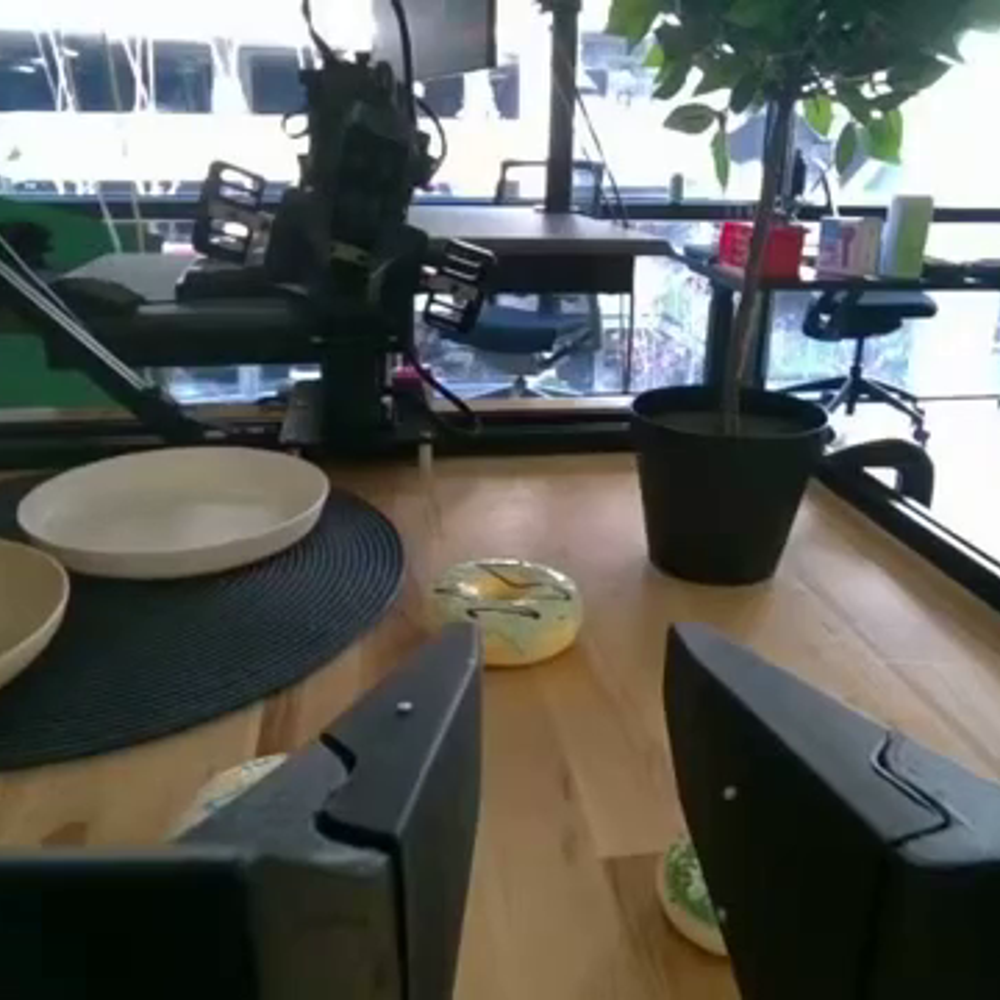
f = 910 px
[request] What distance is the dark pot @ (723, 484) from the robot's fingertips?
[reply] About 418 mm.
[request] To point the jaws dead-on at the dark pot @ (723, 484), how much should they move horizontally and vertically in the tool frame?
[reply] Right by 115 mm, down by 113 mm.
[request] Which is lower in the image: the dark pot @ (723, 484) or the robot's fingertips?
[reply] The robot's fingertips.
